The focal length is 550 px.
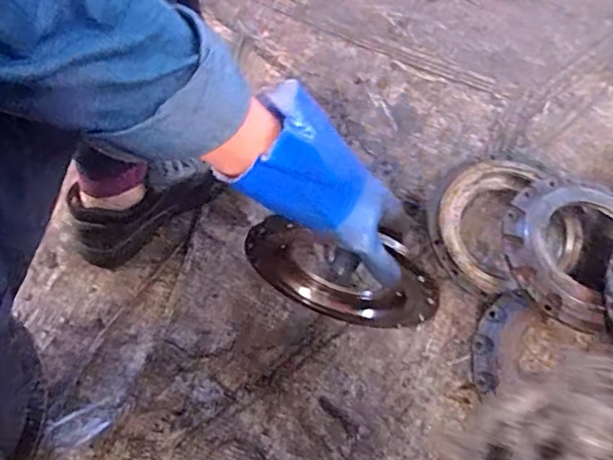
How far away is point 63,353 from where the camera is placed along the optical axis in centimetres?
67.1

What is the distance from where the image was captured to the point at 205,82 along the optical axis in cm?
35.8

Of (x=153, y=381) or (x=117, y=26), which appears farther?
(x=153, y=381)

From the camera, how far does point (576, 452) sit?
9.10 inches

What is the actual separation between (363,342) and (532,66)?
489 millimetres

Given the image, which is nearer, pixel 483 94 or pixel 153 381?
pixel 153 381

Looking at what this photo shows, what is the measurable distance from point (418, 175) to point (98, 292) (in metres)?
0.450

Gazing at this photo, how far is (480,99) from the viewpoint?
796 mm

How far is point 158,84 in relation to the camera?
1.113ft

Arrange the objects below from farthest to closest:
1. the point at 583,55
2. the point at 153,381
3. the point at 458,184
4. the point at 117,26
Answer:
1. the point at 583,55
2. the point at 458,184
3. the point at 153,381
4. the point at 117,26

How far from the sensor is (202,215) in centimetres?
73.2

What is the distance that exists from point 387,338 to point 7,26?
1.778ft

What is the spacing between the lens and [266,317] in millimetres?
695

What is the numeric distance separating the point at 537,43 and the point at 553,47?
0.024 meters

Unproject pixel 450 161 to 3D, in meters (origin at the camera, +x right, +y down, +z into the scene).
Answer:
(0.202, -0.096, 0.767)

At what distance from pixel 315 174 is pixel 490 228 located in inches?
15.18

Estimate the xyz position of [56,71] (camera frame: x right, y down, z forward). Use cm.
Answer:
(-13.6, -8.6, 29.8)

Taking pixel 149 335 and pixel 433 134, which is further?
pixel 433 134

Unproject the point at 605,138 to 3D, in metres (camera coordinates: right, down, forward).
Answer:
(0.420, -0.128, 0.772)

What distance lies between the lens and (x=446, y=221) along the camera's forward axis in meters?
0.714

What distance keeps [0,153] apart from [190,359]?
1.106ft

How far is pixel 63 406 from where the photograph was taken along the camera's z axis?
647 mm

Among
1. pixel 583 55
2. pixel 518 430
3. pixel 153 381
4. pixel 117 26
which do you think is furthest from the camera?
pixel 583 55
